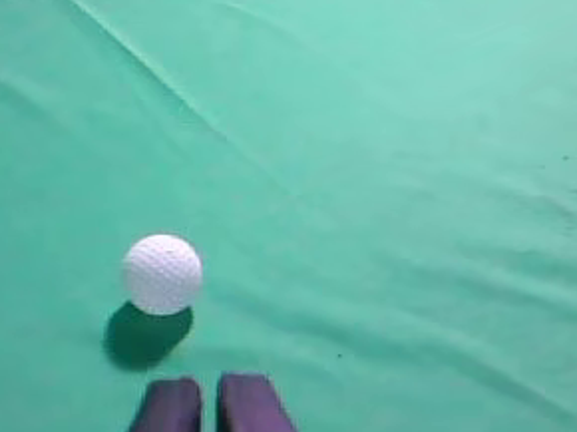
Q1. Ignore everything else; how wide is the pale textured ball in mm?
A1. 37 mm

Q2. From this vantage point, how far off is the pale textured ball in mm?
A2. 464 mm

